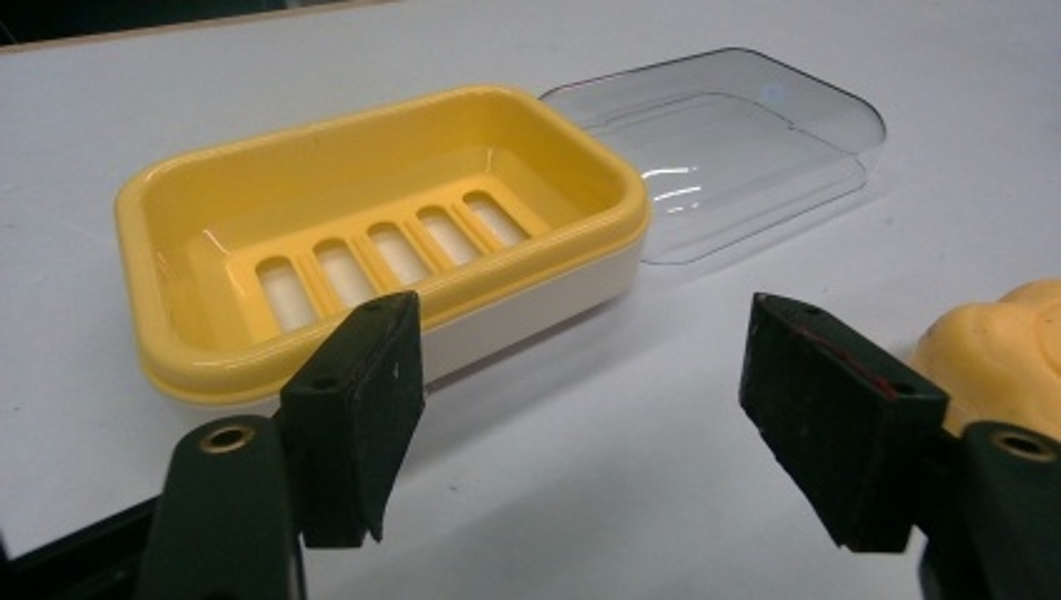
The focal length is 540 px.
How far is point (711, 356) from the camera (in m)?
0.155
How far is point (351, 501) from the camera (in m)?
0.067
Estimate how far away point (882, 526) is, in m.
0.068
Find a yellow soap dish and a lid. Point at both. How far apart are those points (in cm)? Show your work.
Yellow soap dish: at (446, 193), depth ≈ 19.1 cm
Lid: at (749, 143), depth ≈ 24.2 cm
Difference in the image plane ≈ 13.2 cm
Depth difference = 24.2 - 19.1 = 5.1 cm
Distance = sqrt(difference in the image plane^2 + depth difference^2) = sqrt(13.2^2 + 5.1^2) = 14.2 cm
